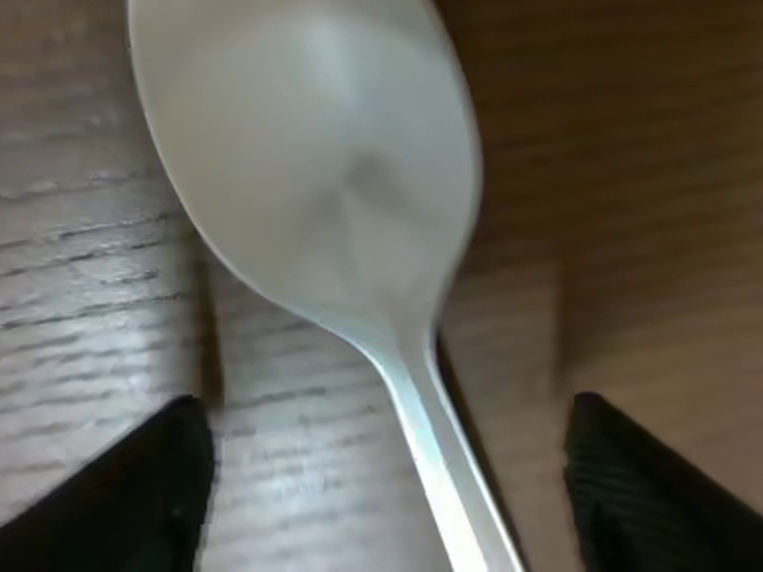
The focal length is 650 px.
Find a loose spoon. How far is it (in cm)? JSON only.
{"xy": [305, 116], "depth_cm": 8.4}
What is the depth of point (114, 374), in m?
0.098
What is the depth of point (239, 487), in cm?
10.6
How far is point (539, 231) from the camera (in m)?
0.096
